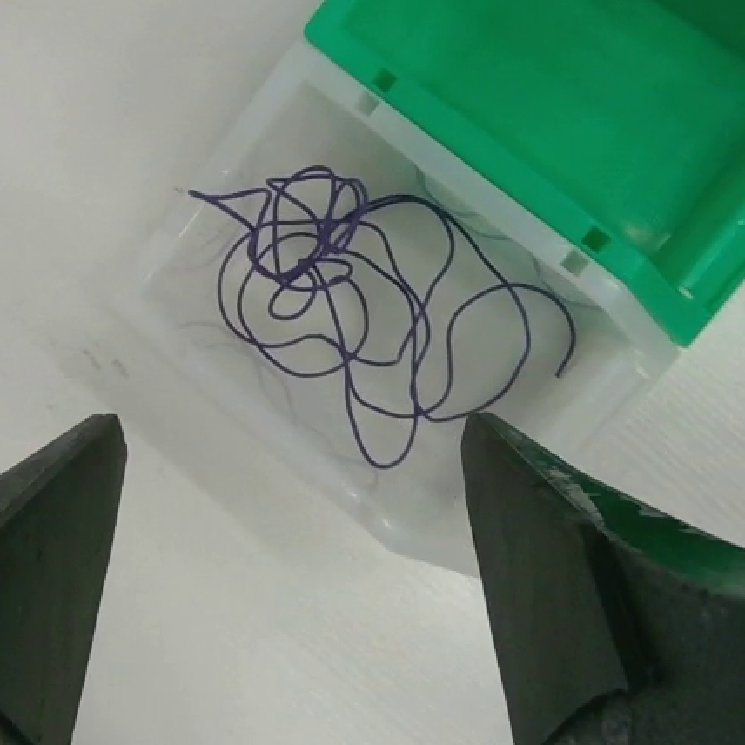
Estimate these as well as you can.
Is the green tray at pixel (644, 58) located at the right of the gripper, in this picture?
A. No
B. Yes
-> B.
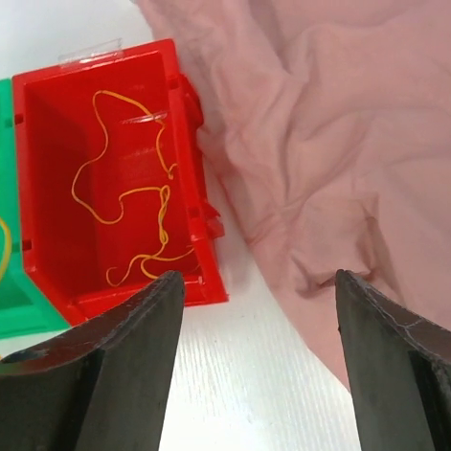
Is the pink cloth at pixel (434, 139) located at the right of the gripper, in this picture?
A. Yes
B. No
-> A.
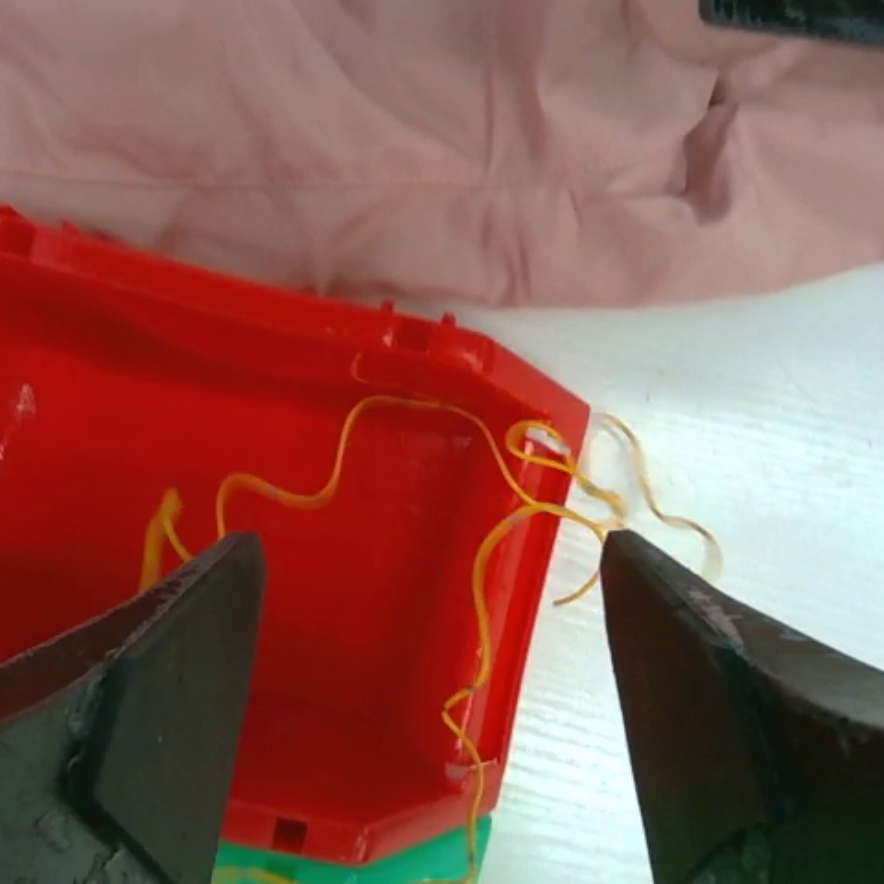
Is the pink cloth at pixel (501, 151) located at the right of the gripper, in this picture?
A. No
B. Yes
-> B.
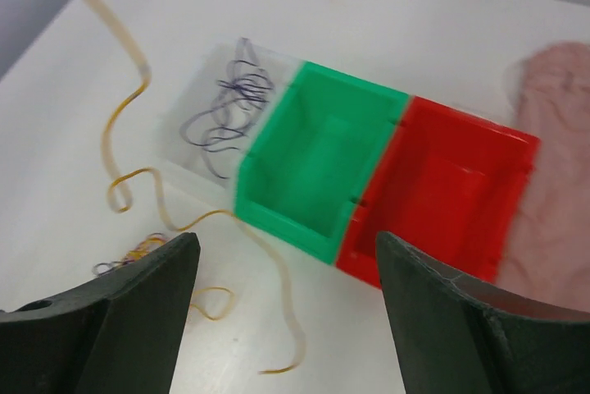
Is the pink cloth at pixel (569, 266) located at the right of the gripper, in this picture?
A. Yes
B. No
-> A.
